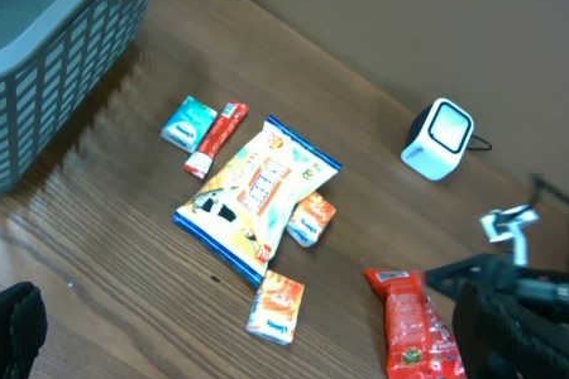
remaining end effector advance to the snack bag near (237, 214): 380 mm.
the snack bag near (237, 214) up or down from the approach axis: Down.
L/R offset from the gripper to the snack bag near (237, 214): Left by 16 mm.
